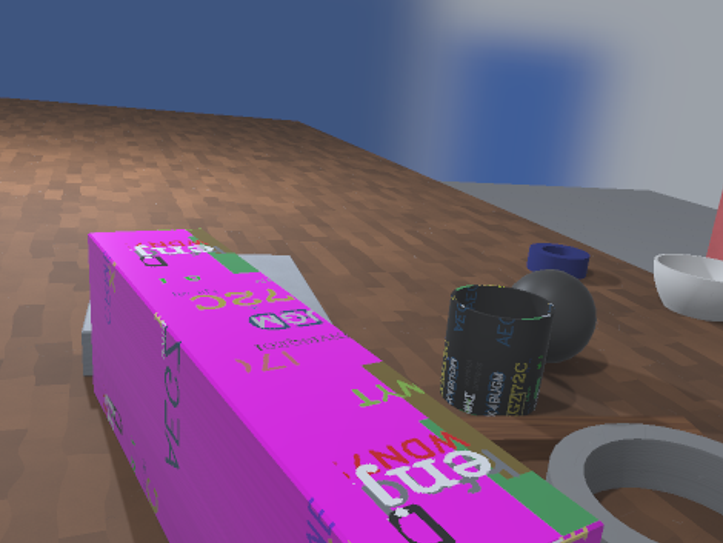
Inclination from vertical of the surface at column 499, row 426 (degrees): 90
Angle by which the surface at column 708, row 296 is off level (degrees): 73
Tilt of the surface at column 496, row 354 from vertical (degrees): 0
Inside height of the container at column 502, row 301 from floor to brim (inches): 2.0
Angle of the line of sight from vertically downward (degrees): 73
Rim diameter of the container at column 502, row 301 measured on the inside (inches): 2.0
